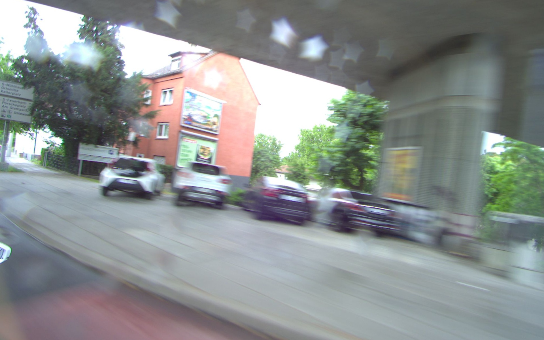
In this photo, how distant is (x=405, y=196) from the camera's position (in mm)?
9671

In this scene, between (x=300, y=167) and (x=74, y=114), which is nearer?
(x=74, y=114)

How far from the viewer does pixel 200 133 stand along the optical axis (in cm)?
2382

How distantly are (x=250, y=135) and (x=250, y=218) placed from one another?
2016cm

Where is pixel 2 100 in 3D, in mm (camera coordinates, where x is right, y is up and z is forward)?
(-15302, 4210, 15799)

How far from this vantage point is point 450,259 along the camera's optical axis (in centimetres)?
740

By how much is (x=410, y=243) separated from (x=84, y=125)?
19100 mm

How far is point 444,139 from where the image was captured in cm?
860

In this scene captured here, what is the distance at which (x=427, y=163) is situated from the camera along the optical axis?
357 inches

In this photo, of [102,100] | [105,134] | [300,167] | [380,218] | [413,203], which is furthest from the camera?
[300,167]

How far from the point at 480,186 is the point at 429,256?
2998 millimetres

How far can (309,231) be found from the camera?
27.8 feet

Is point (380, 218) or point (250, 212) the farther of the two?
point (250, 212)

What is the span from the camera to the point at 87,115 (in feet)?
61.4

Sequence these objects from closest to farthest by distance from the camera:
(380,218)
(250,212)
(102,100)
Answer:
(380,218), (250,212), (102,100)

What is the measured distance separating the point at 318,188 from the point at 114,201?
5237 cm

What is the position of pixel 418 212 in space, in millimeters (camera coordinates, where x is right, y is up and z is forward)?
(4780, -1112, 9167)

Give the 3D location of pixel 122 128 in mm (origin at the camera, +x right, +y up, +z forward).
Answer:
(-9421, 2932, 17458)

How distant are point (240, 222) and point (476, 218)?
714cm

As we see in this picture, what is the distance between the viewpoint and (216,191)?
935 cm

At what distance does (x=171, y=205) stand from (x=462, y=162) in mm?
9325

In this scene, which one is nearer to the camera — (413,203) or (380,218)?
(380,218)

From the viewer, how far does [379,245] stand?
26.0 ft
